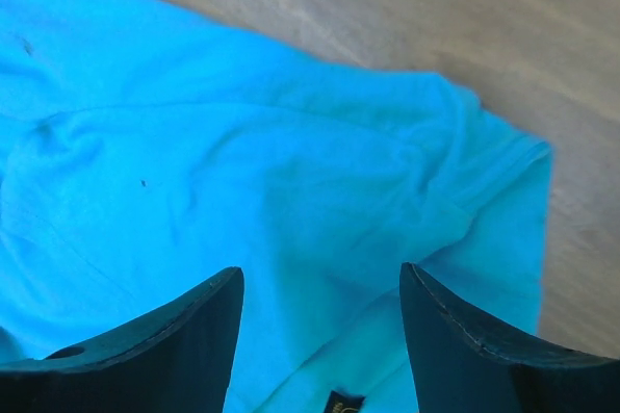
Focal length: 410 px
depth of the cloth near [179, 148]
Report lengths in centimetres. Tell me briefly.
Estimated at 19.1 centimeters.
the small dark label less than 20 centimeters from the end effector fingertips
Answer yes or no.
yes
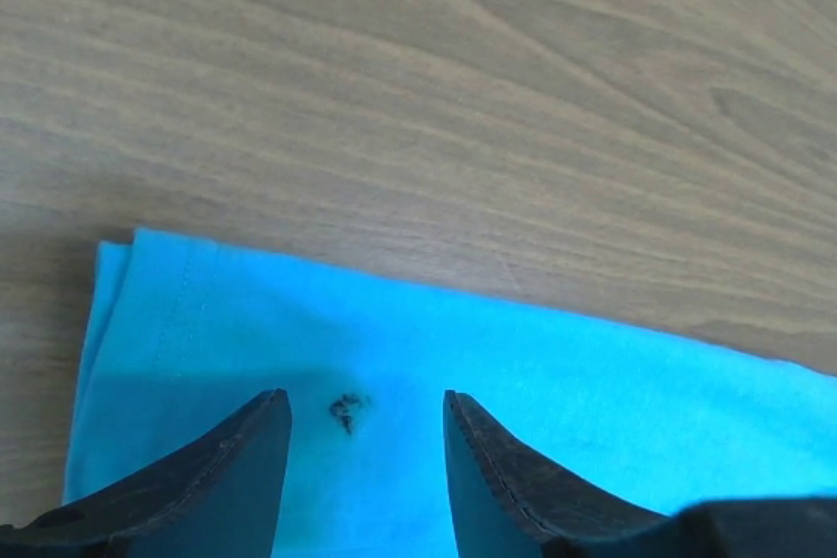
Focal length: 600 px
depth of the cloth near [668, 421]
Report lengths in centimetres. Tell me briefly.
Estimated at 23.0 centimeters.
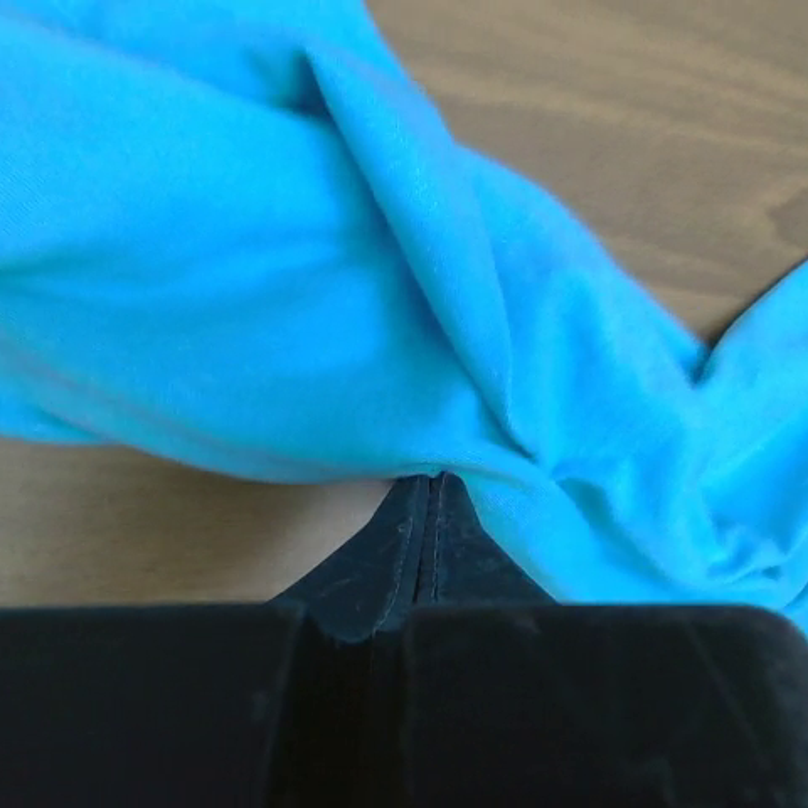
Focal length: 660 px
depth of the cloth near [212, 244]
Report lengths in centimetres. Tell me briefly.
Estimated at 14.7 centimeters.
